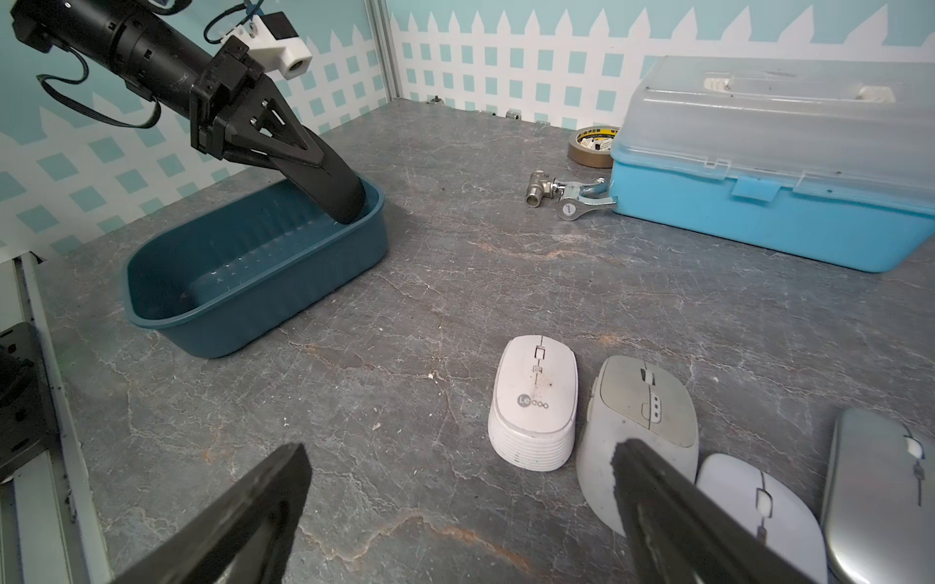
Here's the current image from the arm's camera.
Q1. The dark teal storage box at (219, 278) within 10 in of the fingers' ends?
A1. no

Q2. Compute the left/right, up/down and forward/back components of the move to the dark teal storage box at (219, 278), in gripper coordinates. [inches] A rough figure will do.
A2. You'd move 12 in to the left, 3 in down and 11 in forward.

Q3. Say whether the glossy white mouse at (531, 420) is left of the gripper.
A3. no

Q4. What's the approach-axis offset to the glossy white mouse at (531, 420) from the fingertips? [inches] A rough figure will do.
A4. 4 in more.

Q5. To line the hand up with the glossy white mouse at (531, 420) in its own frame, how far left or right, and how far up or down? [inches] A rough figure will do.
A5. Aligning the claw with the glossy white mouse at (531, 420) in the end effector's frame takes 2 in to the right and 3 in down.

